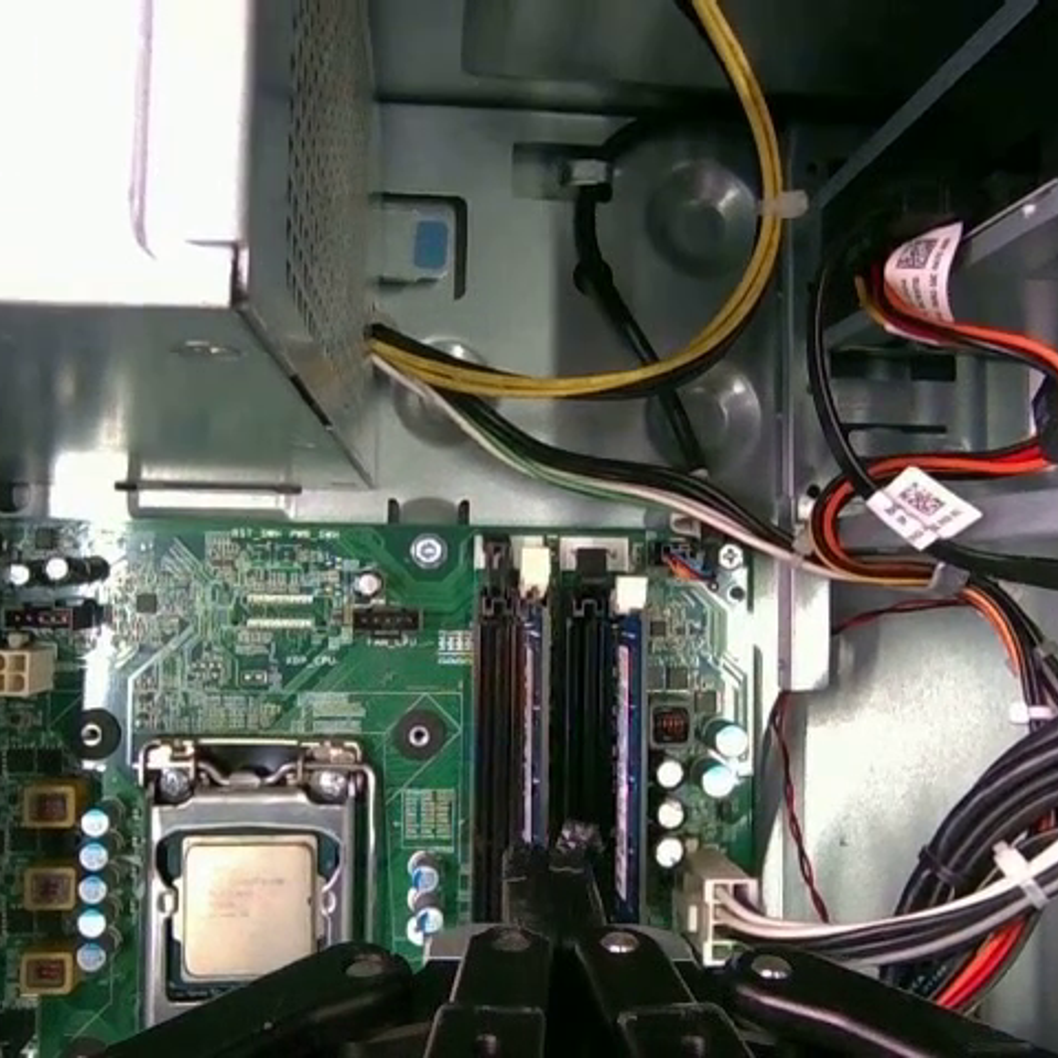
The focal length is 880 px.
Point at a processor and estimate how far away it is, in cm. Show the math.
Location: (241, 893)
Opposite edges: (179, 909), (314, 909)
Apparent size = 314 - 179 = 135 px
Physical size ≈ 3.0 cm
Distance = focal length * physical size / apparent size = 880 * 3.0 / 135 = 19.6 cm
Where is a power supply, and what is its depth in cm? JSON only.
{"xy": [9, 155], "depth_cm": 6.5}
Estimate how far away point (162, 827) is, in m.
0.20
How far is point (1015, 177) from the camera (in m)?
0.15
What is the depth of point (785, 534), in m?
0.20
